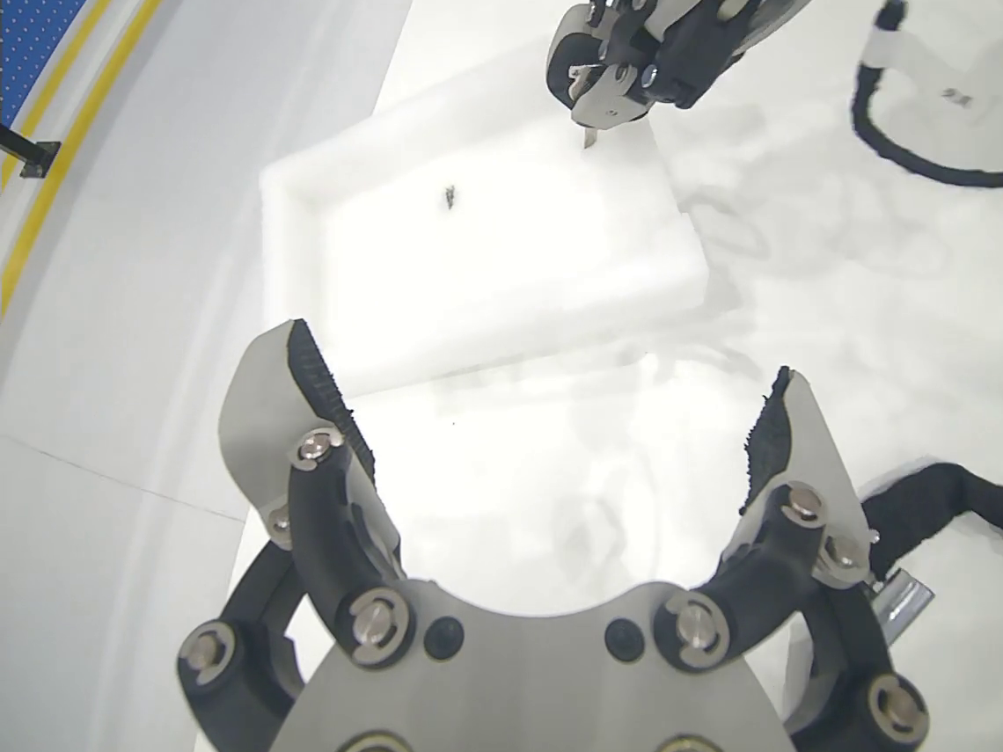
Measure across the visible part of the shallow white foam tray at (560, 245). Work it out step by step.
Physical size ≈ 26.4 cm
Opposite edges: (266, 302), (659, 160)
Apparent size = √((659 − 266)² + (302 − 160)²) = 418 px
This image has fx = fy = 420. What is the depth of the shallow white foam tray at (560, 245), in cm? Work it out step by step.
Distance from the camera = focal length × physical size / apparent size = 420 × 26.4 / 418 = 26.5 cm
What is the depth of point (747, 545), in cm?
7.8
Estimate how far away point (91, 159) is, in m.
1.270
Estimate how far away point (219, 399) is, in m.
0.989
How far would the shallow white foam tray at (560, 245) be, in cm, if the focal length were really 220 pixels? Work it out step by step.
Distance from the camera = focal length × physical size / apparent size = 220 × 26.4 / 418 = 13.9 cm
